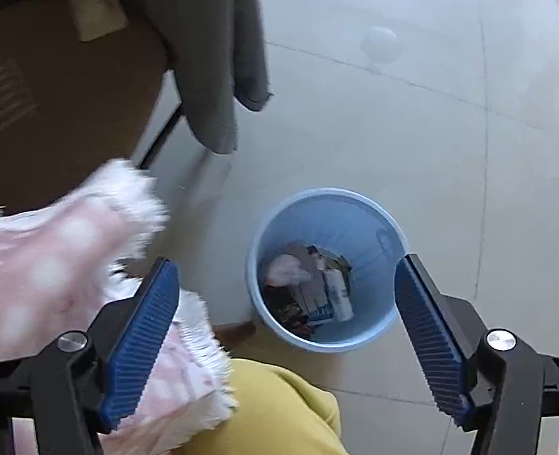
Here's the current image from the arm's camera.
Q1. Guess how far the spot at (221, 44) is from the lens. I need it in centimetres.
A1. 46.2 centimetres.

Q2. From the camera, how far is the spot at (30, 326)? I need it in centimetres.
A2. 10.5 centimetres.

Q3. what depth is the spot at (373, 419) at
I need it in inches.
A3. 29.3 inches.

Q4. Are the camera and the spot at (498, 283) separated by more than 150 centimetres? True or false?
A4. False.

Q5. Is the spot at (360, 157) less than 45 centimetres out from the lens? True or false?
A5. False.

